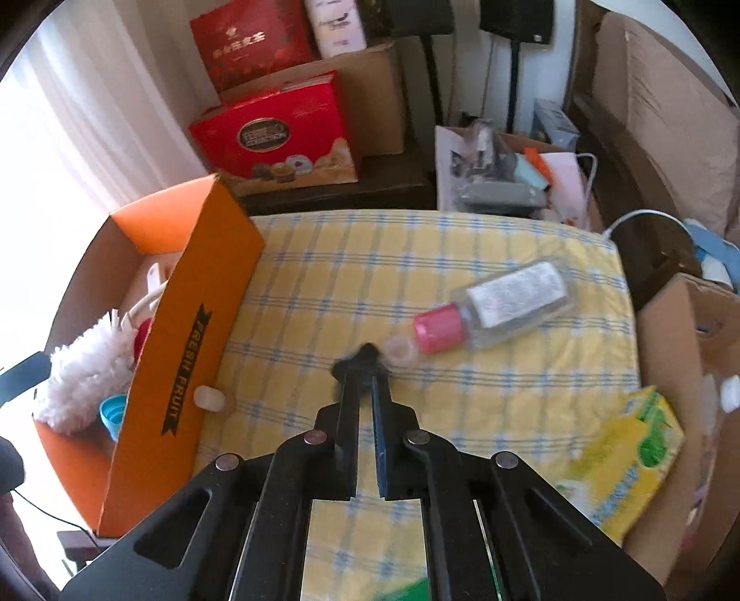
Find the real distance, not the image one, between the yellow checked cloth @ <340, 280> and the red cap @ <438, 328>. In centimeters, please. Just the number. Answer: 9.6
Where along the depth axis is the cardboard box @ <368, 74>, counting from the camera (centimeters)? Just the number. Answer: 41.1
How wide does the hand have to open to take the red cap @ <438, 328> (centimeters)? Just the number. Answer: 3.2
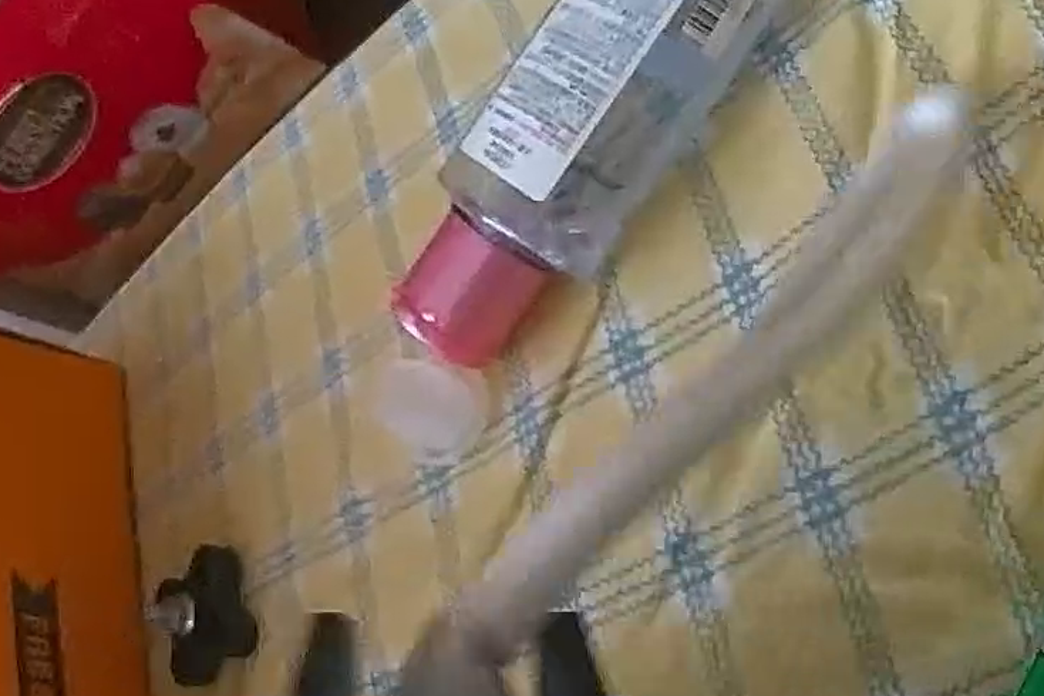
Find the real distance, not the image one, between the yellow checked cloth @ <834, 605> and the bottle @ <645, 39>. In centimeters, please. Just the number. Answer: 11.5
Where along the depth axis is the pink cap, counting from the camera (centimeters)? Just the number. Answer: 18.8
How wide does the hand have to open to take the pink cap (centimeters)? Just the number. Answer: 2.7
